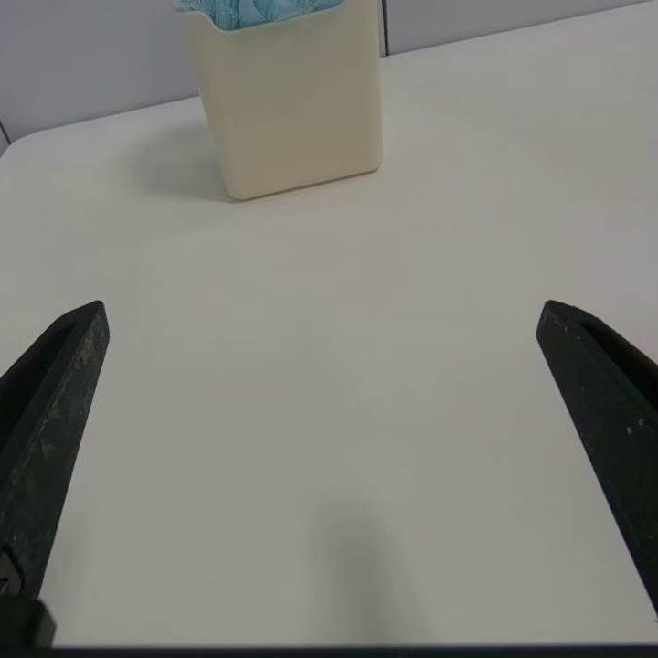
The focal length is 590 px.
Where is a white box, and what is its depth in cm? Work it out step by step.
Location: (288, 74)
Edge pixels: (203, 106), (379, 93)
Size in the image = √((379 - 203)² + (106 - 93)²) = 176 px
Physical size ≈ 11.0 cm
Distance = focal length × physical size / size in the image = 590 × 11.0 / 176 = 36.9 cm
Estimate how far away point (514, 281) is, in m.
0.296
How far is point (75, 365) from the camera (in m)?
0.104
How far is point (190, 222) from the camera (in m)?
0.405
